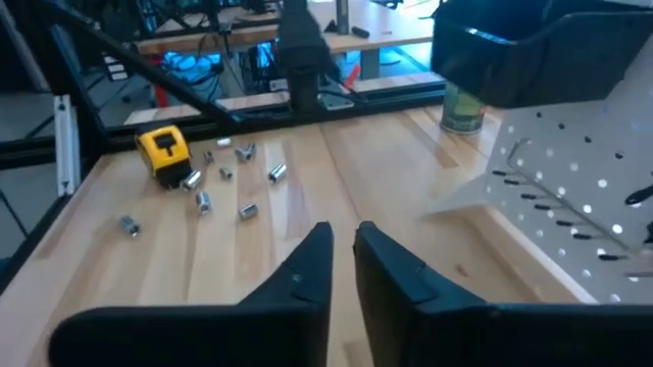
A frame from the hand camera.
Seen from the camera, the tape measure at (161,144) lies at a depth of 44 centimetres.
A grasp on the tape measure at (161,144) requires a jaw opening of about 6 centimetres.
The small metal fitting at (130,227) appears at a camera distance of 38 centimetres.
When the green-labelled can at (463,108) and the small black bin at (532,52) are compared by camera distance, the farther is the green-labelled can.
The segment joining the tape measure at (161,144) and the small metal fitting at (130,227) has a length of 12 centimetres.
